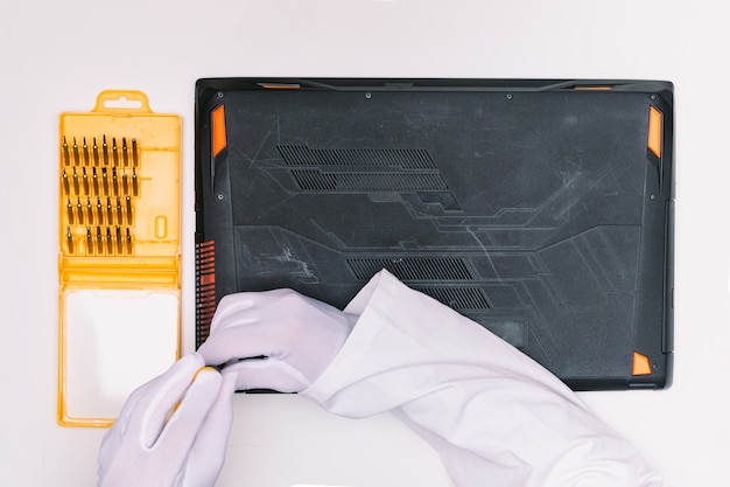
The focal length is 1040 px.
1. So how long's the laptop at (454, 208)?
Approximately 39.9 cm
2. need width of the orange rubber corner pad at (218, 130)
Approximately 1.1 cm
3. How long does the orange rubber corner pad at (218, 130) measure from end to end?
Approximately 4.1 cm
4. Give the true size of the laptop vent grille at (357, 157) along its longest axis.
Approximately 12.8 cm
